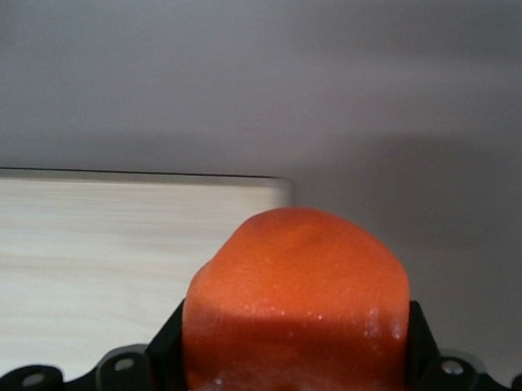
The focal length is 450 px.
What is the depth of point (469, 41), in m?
0.249
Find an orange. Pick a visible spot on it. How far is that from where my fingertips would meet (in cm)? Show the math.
Where the fingertips would meet: at (300, 334), depth ≈ 16.4 cm
Orange: at (295, 318), depth ≈ 12.1 cm
Ahead = object depth − fingertip depth = 12.1 − 16.4 = -4.3 cm
Right of the fingertips ≈ 0.1 cm
Down from the fingertips ≈ -2.0 cm
Total distance = √(ahead² + right² + down²) = √((-4.3)² + 0.1² + (-2.0)²) = 4.7 cm
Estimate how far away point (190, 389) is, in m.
0.129
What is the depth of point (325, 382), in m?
0.123
